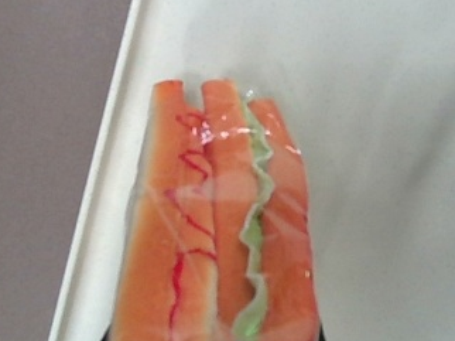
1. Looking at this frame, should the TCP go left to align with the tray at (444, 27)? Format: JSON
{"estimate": false}
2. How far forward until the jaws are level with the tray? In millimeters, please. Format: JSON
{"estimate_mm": 77}
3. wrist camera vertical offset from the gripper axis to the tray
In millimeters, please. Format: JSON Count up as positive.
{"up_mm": 86}
